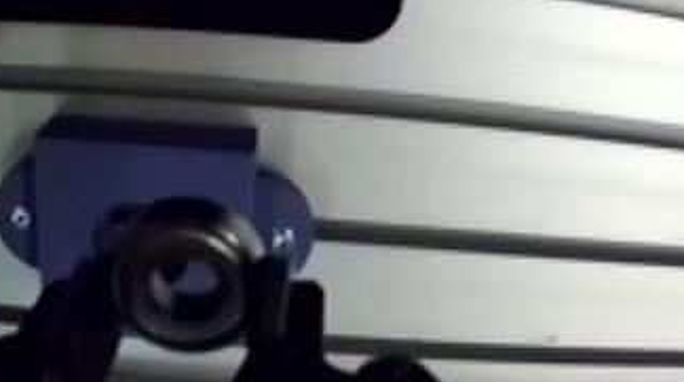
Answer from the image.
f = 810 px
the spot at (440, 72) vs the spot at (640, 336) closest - the spot at (440, 72)
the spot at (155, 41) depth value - 26.9cm
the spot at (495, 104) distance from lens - 28.7cm
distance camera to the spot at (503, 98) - 28.1cm
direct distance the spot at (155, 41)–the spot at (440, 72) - 9.8cm
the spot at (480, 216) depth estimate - 29.9cm
